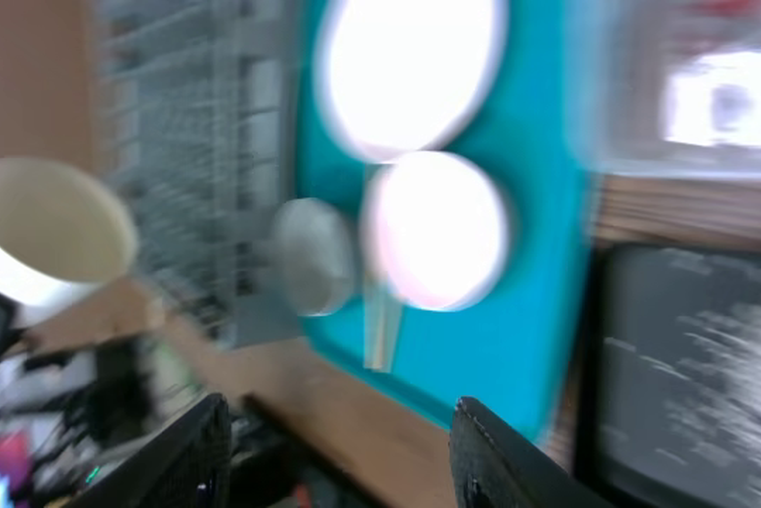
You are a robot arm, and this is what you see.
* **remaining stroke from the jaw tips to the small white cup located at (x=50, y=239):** 0.179 metres
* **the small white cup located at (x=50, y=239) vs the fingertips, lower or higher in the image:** higher
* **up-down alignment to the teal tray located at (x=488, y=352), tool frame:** 0.158 metres down
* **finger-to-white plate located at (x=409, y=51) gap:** 0.366 metres
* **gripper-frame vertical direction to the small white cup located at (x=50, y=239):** down
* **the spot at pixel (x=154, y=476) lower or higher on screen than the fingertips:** lower
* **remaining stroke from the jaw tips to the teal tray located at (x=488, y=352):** 0.235 metres
